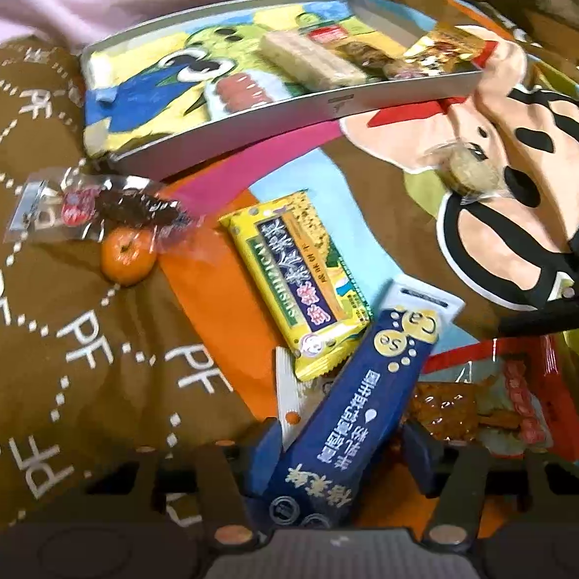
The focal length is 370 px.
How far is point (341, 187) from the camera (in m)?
0.234
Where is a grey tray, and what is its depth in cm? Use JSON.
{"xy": [164, 157], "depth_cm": 19.0}
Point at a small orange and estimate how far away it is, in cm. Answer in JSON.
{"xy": [129, 255], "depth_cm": 17.8}
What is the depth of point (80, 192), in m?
0.164
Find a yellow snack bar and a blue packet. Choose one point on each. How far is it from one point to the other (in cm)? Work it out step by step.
Yellow snack bar: pixel (318, 306), depth ≈ 19.2 cm
Blue packet: pixel (315, 482), depth ≈ 14.1 cm
Gap in the image plane ≈ 7.6 cm
Depth gap = 19.2 - 14.1 = 5.1 cm
Distance = sqrt(gap in the image plane^2 + depth gap^2) = sqrt(7.6^2 + 5.1^2) = 9.2 cm
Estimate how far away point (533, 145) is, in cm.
27.7
